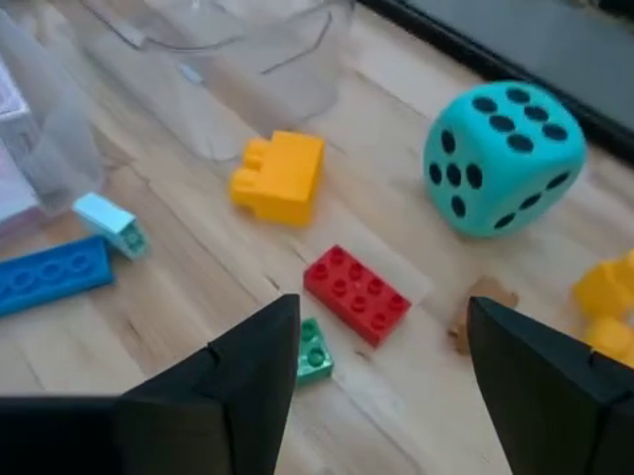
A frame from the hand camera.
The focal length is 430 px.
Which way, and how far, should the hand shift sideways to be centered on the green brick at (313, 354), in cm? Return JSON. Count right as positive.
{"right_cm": -2.9}
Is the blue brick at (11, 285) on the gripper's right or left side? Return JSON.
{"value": "left"}
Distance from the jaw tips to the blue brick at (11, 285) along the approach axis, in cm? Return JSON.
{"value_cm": 13.8}
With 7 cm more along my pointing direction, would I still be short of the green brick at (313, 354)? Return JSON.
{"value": true}
